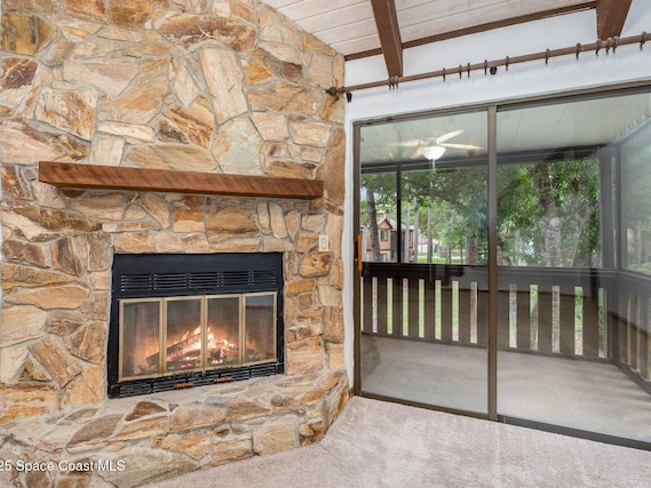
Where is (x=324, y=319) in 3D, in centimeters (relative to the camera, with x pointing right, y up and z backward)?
(0, -55, -241)

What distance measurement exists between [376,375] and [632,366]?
1645 millimetres

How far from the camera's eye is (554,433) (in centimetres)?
201

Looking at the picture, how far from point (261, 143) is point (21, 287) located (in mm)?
1574

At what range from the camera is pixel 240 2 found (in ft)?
7.20

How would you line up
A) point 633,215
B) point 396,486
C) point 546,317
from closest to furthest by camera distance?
1. point 396,486
2. point 633,215
3. point 546,317

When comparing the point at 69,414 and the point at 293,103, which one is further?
the point at 293,103

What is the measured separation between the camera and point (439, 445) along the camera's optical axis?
1931 mm

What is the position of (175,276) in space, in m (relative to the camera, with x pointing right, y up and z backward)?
(-0.94, -0.20, -2.12)

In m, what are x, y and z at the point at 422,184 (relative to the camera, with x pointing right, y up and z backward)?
(0.76, 0.46, -2.54)

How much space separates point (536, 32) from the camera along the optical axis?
77.5 inches

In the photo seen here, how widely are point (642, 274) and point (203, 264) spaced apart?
8.90 feet

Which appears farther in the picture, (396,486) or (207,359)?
(207,359)

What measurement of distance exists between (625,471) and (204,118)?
10.1ft

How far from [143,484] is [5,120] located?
2.05 meters

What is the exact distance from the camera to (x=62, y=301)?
1.90 m

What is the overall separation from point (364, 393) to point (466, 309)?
3.32 feet

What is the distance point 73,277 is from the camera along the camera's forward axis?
1915 mm

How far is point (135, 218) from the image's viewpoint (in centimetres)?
200

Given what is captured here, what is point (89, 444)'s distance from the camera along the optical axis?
5.49 feet

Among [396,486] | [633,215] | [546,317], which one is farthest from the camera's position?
[546,317]

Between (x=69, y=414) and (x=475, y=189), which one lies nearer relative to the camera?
(x=69, y=414)

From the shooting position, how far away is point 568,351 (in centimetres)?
226
